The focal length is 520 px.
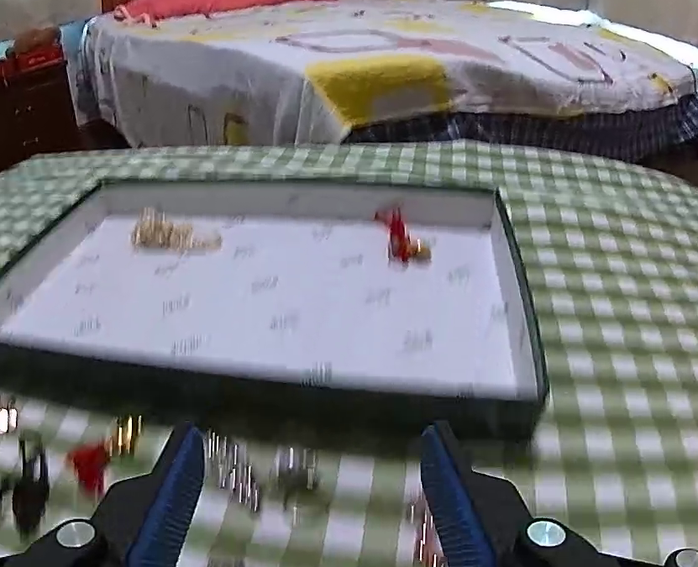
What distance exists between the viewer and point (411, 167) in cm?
54.1

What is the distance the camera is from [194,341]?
11.23 inches

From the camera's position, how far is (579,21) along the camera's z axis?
158.7 cm

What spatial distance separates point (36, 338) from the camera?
11.28 inches

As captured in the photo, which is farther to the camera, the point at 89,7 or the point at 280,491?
the point at 89,7

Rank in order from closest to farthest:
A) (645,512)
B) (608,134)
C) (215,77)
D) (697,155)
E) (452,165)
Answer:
(645,512) < (452,165) < (215,77) < (608,134) < (697,155)

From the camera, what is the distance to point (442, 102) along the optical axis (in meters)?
0.715

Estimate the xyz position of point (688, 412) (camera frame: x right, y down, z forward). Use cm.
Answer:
(18.8, 6.8, 23.5)

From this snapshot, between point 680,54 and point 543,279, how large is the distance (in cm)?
157.0

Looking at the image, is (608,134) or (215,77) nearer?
(215,77)

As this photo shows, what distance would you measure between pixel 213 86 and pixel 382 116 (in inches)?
13.32

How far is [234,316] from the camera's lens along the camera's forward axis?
1.000 feet

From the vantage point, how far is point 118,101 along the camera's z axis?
1570 mm

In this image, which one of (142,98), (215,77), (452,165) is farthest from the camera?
(142,98)

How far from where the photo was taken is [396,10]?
1.480 metres

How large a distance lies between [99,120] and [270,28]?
1647 millimetres

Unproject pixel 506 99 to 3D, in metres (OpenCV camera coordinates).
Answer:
(0.260, -0.302, 0.789)

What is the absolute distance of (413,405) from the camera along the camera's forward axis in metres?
0.213

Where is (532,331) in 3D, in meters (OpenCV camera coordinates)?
(0.090, 0.023, 0.241)

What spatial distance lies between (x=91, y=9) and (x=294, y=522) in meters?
2.514

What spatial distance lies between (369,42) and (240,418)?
741mm

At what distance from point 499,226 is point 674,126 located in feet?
3.948
